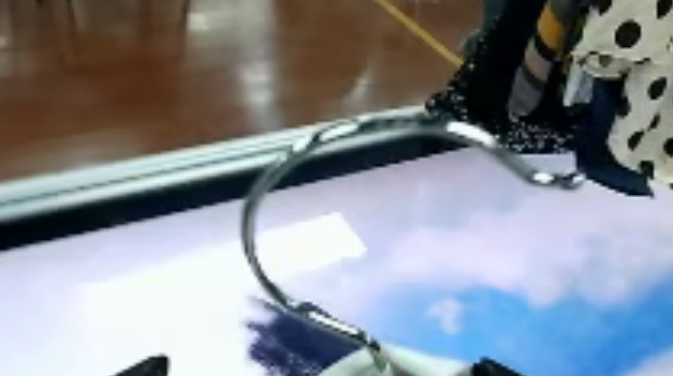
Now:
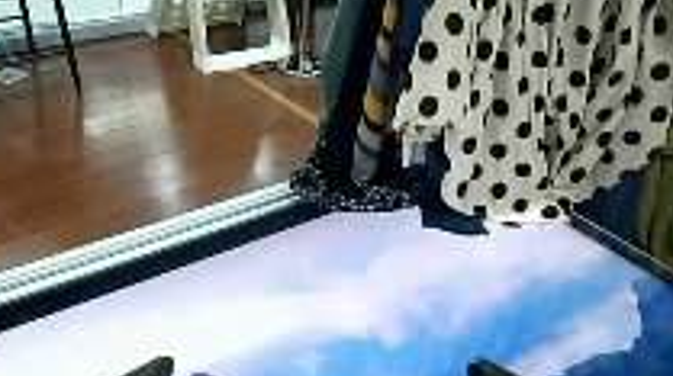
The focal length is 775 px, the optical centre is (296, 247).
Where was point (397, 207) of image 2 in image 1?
[548, 150]
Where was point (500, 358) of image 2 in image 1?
[661, 346]
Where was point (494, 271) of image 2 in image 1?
[656, 241]
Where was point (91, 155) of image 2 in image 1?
[193, 52]
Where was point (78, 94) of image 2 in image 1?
out of view
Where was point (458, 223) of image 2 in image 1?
[616, 178]
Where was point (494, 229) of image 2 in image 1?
[660, 191]
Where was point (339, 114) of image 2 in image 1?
[499, 33]
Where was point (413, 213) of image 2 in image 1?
[566, 160]
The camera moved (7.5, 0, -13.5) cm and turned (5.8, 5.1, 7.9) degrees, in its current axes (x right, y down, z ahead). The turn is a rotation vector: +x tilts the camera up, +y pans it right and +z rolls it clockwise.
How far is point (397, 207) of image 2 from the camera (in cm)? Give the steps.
In image 1: (548, 150)
Lens distortion: small
With the camera's turn undone = (548, 150) rotated by (-5.8, -5.1, -7.9) degrees = (462, 202)
Shift in x = 462 - 397 = 65 px
Pixels from centre = 462 - 296 = 166 px
Depth = (focal length * move right - pixels from centre * move ahead) / shift = (775 * 7.5 - 166 * (-13.5)) / 65 = (5812.5 - (-2241)) / 65 = 8053.5 / 65 = 123.9 cm
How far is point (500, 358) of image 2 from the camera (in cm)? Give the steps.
In image 1: (661, 346)
Lens distortion: small
With the camera's turn undone = (661, 346) rotated by (-5.8, -5.1, -7.9) degrees = (600, 376)
Shift in x = 600 - 500 = 100 px
Pixels from centre = 600 - 296 = 304 px
Depth = (focal length * move right - pixels from centre * move ahead) / shift = (775 * 7.5 - 304 * (-13.5)) / 100 = (5812.5 - (-4104)) / 100 = 9916.5 / 100 = 99.2 cm
